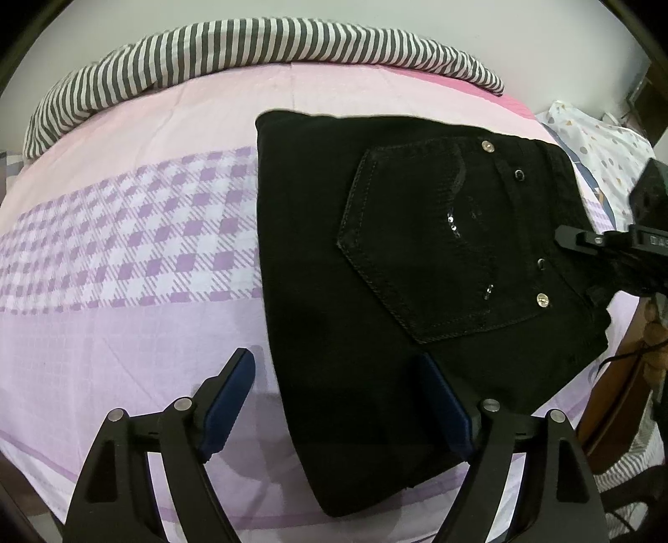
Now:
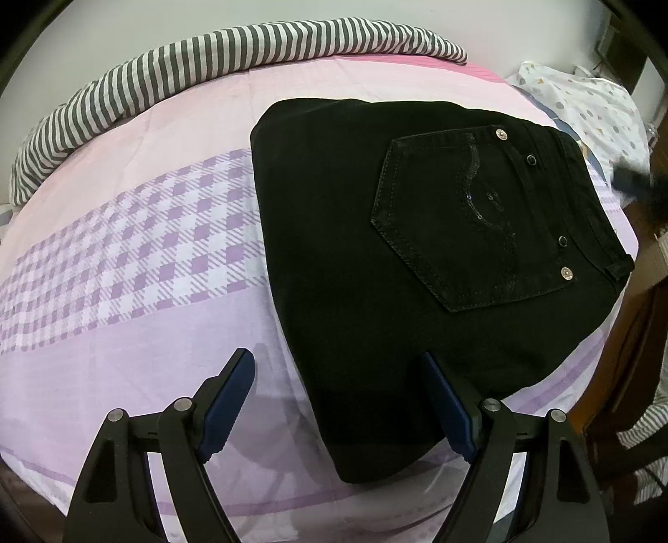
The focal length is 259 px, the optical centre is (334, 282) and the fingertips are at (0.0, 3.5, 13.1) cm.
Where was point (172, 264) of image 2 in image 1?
[192, 255]
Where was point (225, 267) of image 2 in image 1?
[252, 268]
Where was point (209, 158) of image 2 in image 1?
[243, 146]
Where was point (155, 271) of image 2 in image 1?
[172, 259]
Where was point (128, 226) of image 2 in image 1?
[146, 203]
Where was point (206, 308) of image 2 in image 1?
[224, 308]
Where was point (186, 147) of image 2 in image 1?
[219, 130]
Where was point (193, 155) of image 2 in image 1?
[227, 140]
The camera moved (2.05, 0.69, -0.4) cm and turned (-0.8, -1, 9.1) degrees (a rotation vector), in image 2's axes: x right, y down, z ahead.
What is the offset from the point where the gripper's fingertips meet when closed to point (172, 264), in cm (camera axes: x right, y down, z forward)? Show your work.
Match in image 1: (192, 255)
Lens distortion: too large to triangulate
Estimated depth: about 15.0 cm
Right of the camera: about -11.0 cm
Down from the camera: about -1.2 cm
Offset = (right, down, depth) - fingertips = (-11.0, -1.2, 15.0) - (0.0, 3.5, 13.1) = (-11.0, -4.7, 1.9) cm
Between the fingers? no
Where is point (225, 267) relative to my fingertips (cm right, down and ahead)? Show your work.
Match in image 1: (252, 268)
Lens distortion: too large to triangulate
Estimated depth: about 15.0 cm
Right of the camera: about -6.7 cm
Down from the camera: about -0.9 cm
Offset = (right, down, depth) - fingertips = (-6.7, -0.9, 15.0) - (0.0, 3.5, 13.1) = (-6.7, -4.4, 1.9) cm
Between the fingers? no
